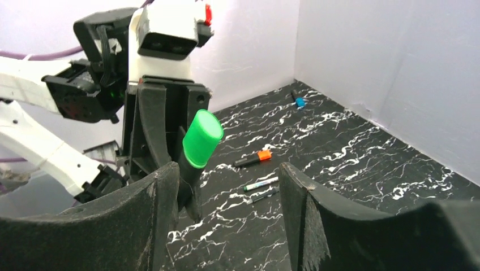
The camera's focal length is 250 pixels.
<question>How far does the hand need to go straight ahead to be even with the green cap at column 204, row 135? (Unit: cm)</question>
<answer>2.1</answer>
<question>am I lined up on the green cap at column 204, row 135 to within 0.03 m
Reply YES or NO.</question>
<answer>YES</answer>
